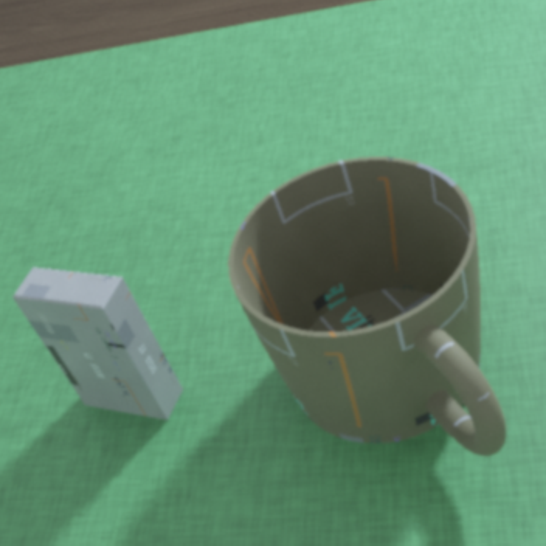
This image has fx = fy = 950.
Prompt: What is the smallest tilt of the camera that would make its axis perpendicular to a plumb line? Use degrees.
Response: 43

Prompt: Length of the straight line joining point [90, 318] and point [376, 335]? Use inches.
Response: 4.3

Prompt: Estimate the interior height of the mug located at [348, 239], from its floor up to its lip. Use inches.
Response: 2.6

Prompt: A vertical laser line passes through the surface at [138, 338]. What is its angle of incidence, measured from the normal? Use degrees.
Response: 90

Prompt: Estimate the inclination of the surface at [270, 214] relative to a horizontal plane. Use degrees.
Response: 88

